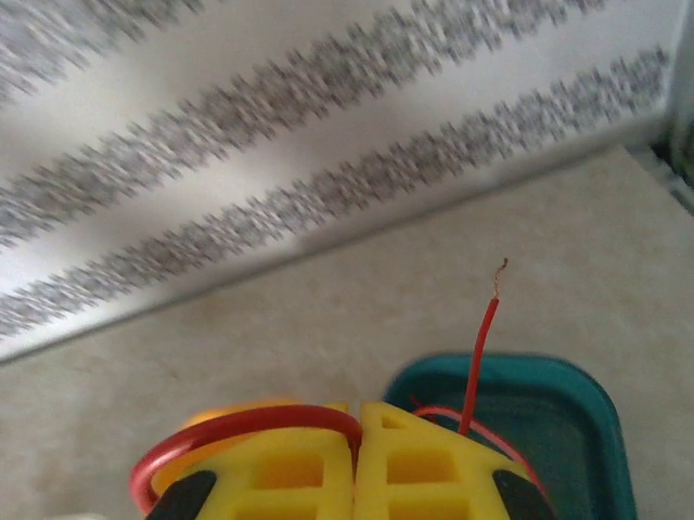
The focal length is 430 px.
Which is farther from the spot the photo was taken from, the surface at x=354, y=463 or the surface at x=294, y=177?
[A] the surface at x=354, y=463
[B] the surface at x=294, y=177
[B]
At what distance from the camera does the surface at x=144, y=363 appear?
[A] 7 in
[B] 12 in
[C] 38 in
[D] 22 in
[D]
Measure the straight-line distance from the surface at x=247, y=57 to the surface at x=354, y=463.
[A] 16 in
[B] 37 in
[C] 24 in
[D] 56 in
[A]
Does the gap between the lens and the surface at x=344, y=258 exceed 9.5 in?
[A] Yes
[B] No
[A]
